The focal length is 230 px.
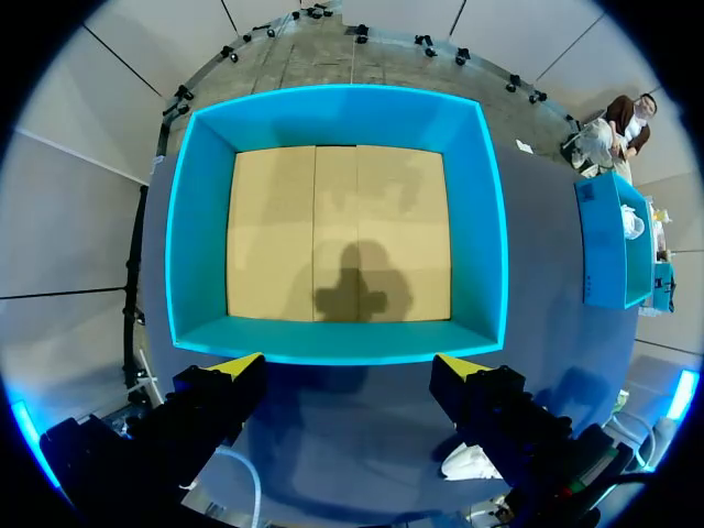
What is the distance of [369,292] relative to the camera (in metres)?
0.34

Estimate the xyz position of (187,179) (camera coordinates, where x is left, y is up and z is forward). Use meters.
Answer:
(0.202, 0.111, 0.221)

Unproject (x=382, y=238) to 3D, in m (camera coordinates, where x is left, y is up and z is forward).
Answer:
(-0.047, 0.046, 0.340)

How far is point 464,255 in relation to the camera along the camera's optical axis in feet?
0.97

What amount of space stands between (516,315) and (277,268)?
42.7 cm

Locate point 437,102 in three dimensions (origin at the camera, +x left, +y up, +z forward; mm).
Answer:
(-106, 203, 216)

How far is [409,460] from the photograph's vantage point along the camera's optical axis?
1.130 feet

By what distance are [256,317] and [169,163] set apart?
370mm

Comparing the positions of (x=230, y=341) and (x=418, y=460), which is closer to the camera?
(x=230, y=341)

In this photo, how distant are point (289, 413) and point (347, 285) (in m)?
0.25

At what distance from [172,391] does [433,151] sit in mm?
703

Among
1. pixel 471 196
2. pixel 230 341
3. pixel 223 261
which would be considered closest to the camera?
pixel 230 341

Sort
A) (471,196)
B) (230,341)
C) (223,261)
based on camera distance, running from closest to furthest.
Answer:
(230,341) < (471,196) < (223,261)

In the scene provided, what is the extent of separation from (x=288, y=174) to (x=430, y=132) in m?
0.23

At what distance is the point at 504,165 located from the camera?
346mm

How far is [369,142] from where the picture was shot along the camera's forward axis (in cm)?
32.9

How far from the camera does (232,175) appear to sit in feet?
1.10

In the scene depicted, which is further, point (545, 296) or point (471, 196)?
point (545, 296)

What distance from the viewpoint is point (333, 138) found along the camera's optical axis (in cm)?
31.8

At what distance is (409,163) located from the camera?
338 millimetres

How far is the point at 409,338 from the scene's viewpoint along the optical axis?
25.8 cm

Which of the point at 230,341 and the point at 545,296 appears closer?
the point at 230,341

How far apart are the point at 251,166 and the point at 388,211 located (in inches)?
9.40
